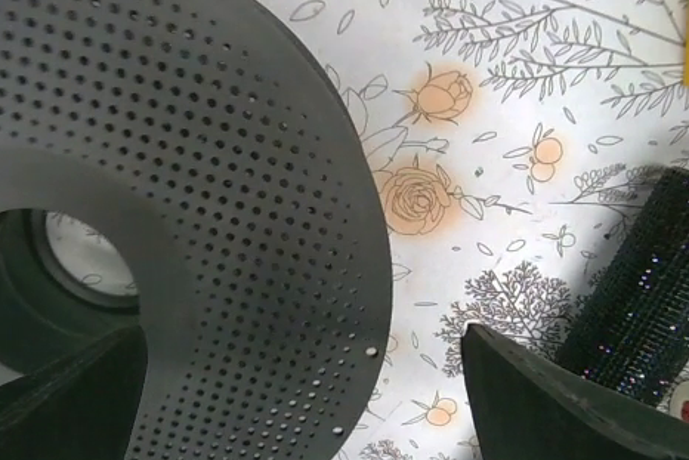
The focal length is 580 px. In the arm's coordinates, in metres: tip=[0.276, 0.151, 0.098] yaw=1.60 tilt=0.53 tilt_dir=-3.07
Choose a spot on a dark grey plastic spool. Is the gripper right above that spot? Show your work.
Dark grey plastic spool: pixel (36, 61)
Spot straight below the gripper: (304, 313)
Gap right in the picture ≈ -0.064 m
Gap up in the picture ≈ 0.068 m
Picture right, in the arm's axes = (cos(yaw), sin(yaw)) = (cos(1.60), sin(1.60)) = (-0.029, 1.000)
Picture up, in the arm's axes = (-sin(yaw), cos(yaw)) = (-1.000, -0.029)
Move = gap right × picture right + gap up × picture up = -0.064 × (-0.029, 1.000) + 0.068 × (-1.000, -0.029) = (-0.066, -0.066) m
Goal = tip + move = (0.276, 0.151) + (-0.066, -0.066) = (0.210, 0.085) m
Length of the move = √((-0.066)² + (-0.066)²) = 0.093 m
Lined up (within 0.02 m)? 0.093 ≥ 0.02, so no
